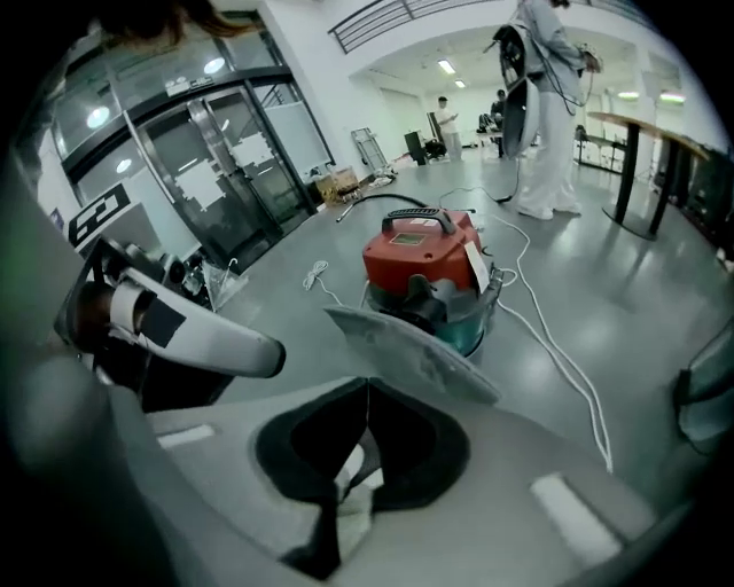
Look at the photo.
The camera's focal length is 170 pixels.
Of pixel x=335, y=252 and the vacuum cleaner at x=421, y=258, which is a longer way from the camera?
pixel x=335, y=252
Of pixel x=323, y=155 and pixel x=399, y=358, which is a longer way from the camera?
pixel x=323, y=155
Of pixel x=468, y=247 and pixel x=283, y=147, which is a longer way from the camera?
pixel x=283, y=147
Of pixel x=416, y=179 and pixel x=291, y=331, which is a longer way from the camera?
pixel x=416, y=179
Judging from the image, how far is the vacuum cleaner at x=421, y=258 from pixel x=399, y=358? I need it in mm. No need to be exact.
148 millimeters
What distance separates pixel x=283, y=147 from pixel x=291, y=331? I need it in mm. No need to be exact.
2744 millimeters
